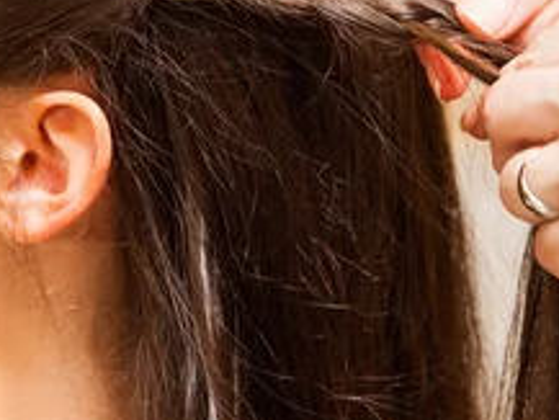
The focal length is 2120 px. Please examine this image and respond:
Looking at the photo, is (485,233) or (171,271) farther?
(485,233)

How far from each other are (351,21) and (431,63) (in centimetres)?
8

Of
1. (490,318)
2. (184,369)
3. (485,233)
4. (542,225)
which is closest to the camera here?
(542,225)

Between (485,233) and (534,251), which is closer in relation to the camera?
(534,251)

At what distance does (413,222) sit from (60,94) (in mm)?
216

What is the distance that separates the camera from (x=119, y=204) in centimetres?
107

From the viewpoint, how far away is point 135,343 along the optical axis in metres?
1.10

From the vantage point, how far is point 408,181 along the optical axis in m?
1.11

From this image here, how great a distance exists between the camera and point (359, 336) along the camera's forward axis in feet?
3.65

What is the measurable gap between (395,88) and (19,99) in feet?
0.63

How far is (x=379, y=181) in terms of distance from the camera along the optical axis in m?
1.10

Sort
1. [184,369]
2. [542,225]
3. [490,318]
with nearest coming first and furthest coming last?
[542,225]
[184,369]
[490,318]

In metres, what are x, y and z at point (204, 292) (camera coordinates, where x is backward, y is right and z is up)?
(-1.05, -0.04, -0.04)

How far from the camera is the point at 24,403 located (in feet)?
3.68

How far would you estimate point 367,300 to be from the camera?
3.65 ft

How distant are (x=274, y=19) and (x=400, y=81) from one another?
0.11 m

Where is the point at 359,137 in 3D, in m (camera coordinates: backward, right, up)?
(-1.08, 0.04, 0.04)

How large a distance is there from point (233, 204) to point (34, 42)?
0.42 feet

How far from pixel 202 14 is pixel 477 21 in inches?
5.2

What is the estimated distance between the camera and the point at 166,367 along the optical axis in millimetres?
1080

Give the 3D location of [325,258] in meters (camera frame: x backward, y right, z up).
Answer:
(-1.08, 0.02, -0.02)

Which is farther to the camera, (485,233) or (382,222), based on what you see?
(485,233)

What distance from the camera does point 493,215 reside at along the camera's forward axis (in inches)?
79.4
